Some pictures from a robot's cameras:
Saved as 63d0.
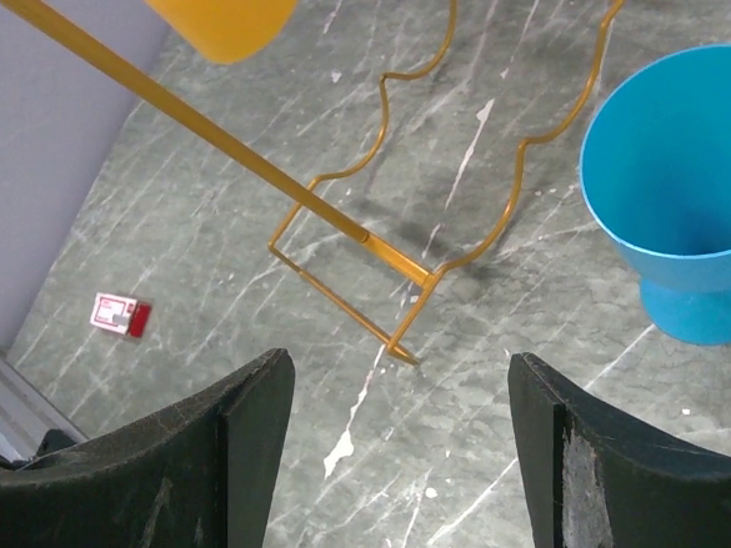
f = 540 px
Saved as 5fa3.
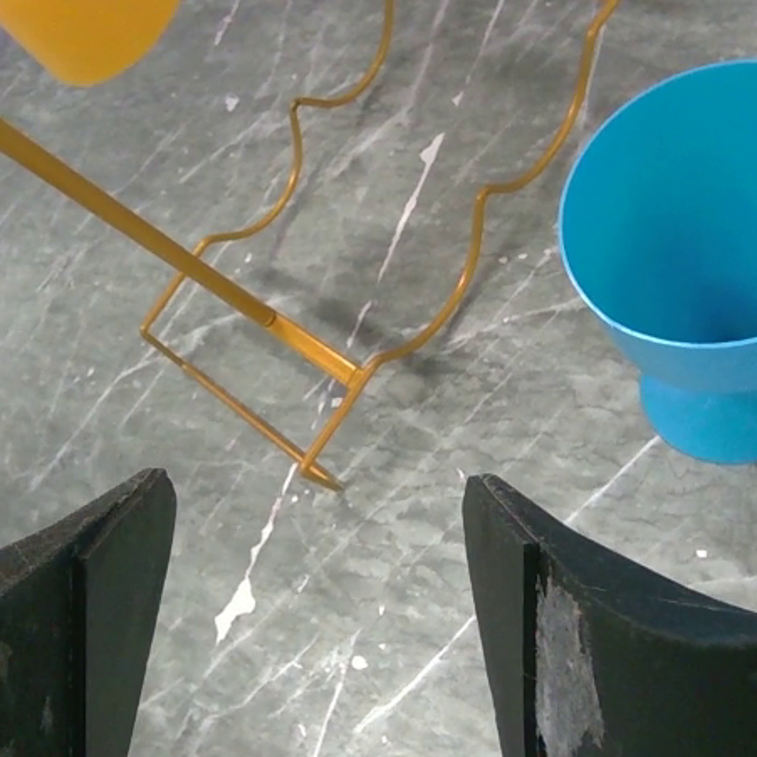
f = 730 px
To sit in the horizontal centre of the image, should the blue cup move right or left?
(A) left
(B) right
A
